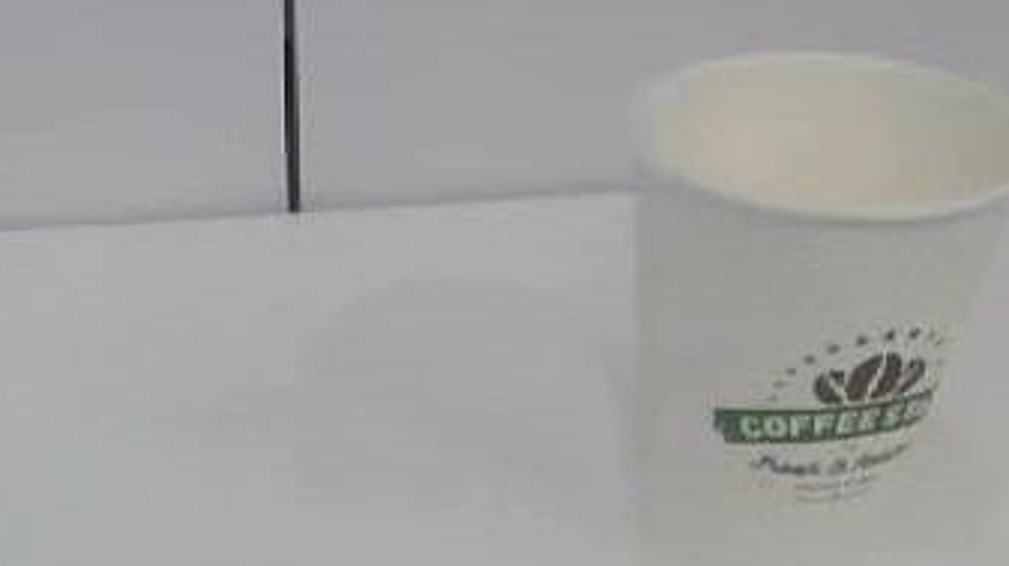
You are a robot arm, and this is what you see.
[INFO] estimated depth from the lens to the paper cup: 12.2 inches
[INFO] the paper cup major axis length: 4.2 inches
